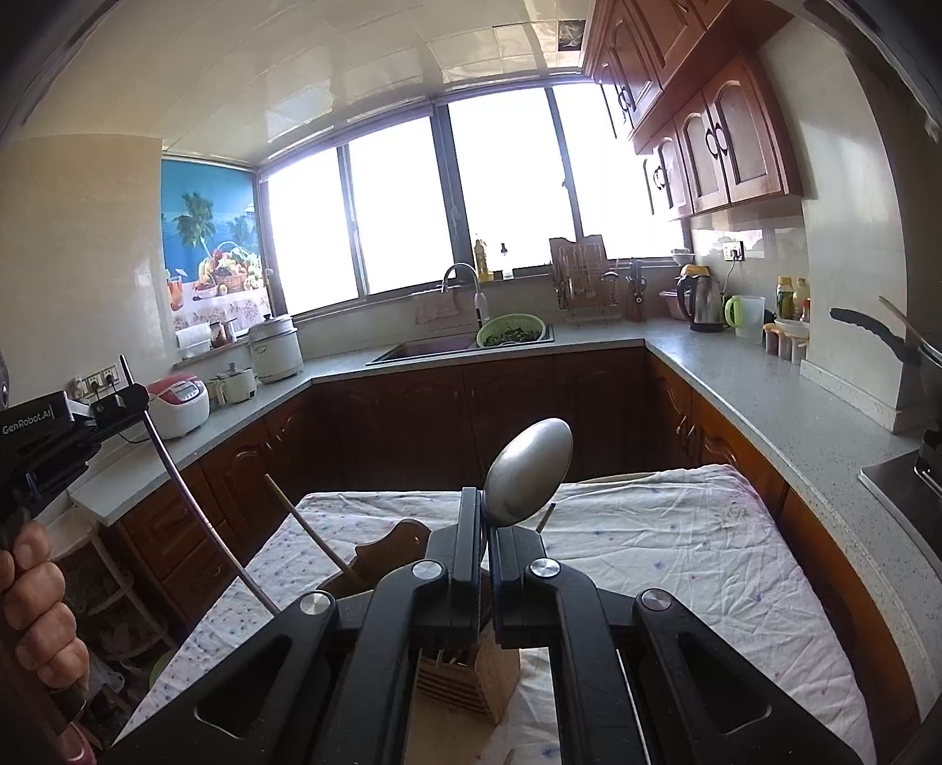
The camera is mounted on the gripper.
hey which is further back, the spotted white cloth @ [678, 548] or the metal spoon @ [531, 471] spotted white cloth
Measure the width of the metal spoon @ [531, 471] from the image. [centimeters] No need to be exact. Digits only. 2
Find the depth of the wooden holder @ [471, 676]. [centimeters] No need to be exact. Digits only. 19
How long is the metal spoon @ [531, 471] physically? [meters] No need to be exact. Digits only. 0.04
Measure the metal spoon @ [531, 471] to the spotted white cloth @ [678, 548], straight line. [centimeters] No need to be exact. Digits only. 40
